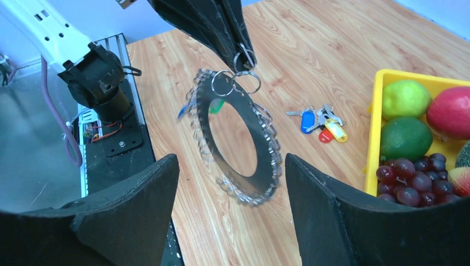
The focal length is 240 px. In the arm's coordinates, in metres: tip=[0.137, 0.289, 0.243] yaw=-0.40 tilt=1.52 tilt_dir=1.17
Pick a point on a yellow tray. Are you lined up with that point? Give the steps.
Yellow tray: pixel (436, 84)
Going straight down, the gripper lands at: (242, 241)
Error right in the picture: about 0.327 m
Error up in the picture: about 0.216 m
Picture right, in the arm's axes = (cos(yaw), sin(yaw)) = (cos(-0.40), sin(-0.40)) = (0.921, -0.389)
Picture up, in the arm's axes = (-sin(yaw), cos(yaw)) = (0.389, 0.921)
Move = error right * picture right + error up * picture up = 0.327 * (0.921, -0.389) + 0.216 * (0.389, 0.921) = (0.385, 0.072) m
Goal = tip + move = (0.137, 0.289) + (0.385, 0.072) = (0.522, 0.361) m
Distance to move = sqrt(0.385^2 + 0.072^2) = 0.392 m
Lined up (within 0.02 m)? 0.392 >= 0.02, so no
